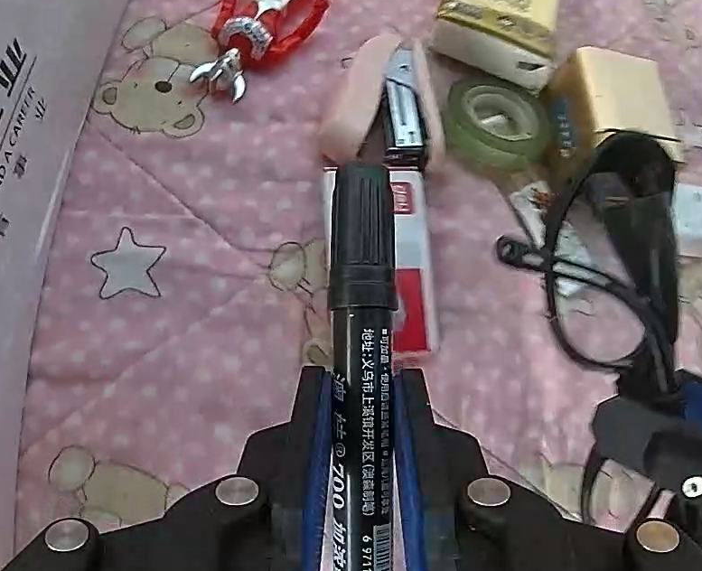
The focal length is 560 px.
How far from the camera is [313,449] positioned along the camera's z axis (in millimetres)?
95

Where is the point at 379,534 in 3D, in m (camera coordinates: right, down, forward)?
(0.006, 0.056, 0.115)

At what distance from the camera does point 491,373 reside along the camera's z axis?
0.688 feet

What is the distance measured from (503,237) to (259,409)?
0.383ft

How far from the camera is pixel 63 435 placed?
0.597 ft

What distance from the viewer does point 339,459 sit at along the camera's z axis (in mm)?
118

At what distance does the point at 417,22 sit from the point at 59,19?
159 mm

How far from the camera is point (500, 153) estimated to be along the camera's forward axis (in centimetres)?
21.7

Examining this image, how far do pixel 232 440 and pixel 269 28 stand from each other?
0.16 meters

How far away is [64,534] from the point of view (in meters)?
0.07

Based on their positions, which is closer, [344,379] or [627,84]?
[344,379]

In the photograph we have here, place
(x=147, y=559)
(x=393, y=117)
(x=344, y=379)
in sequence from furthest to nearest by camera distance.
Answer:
(x=393, y=117)
(x=344, y=379)
(x=147, y=559)

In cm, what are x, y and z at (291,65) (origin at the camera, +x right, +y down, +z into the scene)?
(-2.6, -9.4, 22.3)

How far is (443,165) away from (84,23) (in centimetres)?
15.5

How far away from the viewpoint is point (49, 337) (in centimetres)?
18.8

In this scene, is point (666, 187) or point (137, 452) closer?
point (666, 187)

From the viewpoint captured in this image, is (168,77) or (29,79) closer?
(29,79)

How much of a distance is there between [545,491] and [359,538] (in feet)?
0.40

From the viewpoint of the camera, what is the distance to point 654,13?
0.27 meters

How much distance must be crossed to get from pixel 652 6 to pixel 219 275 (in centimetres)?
28.9

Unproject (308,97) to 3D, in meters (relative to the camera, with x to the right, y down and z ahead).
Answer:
(-0.018, -0.078, 0.222)

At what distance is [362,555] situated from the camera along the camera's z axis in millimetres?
113

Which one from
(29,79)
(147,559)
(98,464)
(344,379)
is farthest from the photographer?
(98,464)
